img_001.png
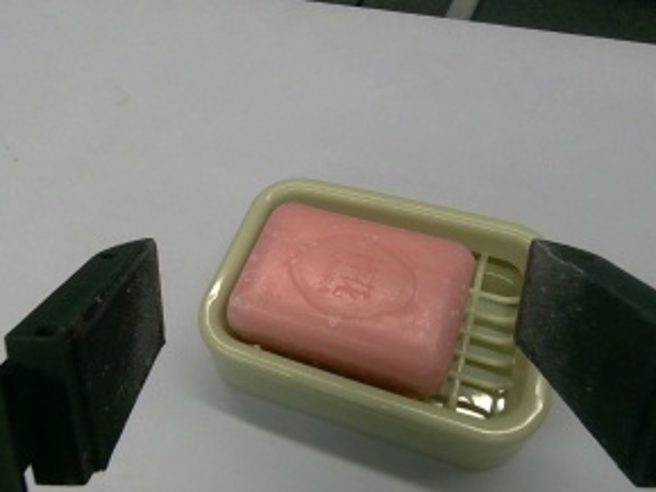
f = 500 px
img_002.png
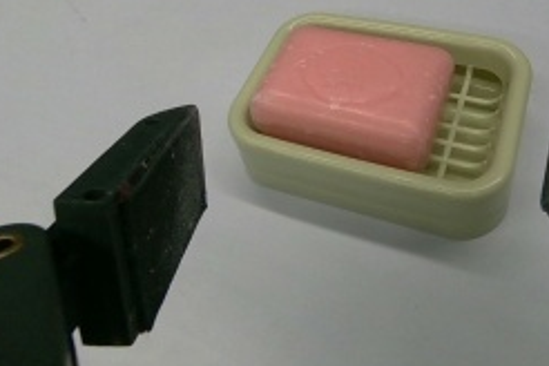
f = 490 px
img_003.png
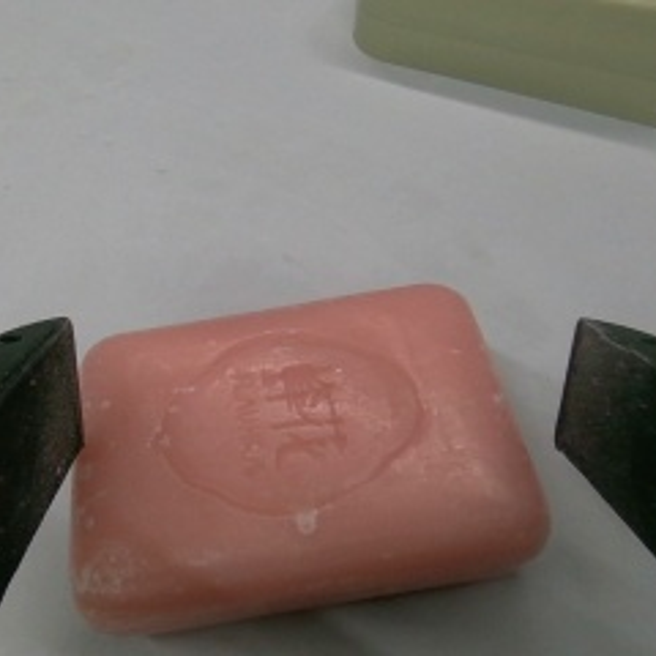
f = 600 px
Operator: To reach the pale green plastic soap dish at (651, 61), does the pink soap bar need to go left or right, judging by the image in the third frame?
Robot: right
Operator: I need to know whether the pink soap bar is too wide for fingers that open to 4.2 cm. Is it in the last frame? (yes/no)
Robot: yes
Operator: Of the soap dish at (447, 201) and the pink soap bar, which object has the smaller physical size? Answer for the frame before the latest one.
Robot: the pink soap bar
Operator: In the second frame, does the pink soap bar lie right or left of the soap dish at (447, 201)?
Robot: left
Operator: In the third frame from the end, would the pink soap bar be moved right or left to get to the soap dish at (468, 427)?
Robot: right
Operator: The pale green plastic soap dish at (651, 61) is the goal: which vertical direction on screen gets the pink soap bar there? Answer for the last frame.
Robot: up
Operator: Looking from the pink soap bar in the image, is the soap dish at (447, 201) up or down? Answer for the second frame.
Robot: down
